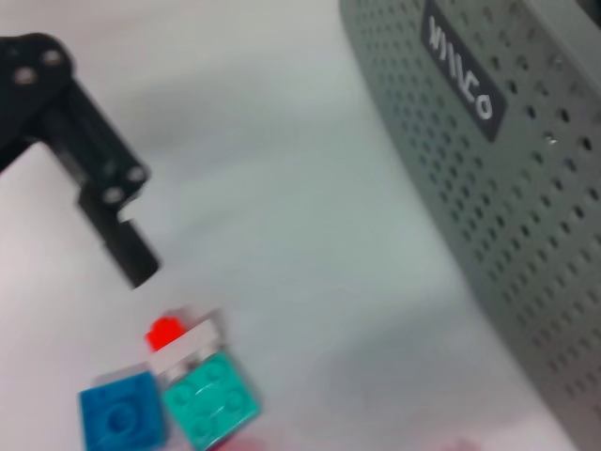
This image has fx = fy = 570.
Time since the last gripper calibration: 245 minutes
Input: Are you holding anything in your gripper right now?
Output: No, nothing is held.
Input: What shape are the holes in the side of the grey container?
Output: The holes are small and round.
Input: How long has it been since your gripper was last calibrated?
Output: 245 minutes
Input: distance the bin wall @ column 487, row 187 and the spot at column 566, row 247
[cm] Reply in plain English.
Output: The actual distance between the bin wall @ column 487, row 187 and the spot at column 566, row 247 is close to 4.2 cm.
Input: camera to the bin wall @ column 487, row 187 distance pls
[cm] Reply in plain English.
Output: The bin wall @ column 487, row 187 is at a depth of 21.0 cm.
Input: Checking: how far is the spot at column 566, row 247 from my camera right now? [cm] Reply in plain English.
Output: The spot at column 566, row 247 is at a depth of 17.7 cm.
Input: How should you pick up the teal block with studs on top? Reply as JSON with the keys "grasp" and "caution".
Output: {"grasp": "pinch it by two opposite flat sides", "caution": "avoid knocking the neighbouring blocks"}
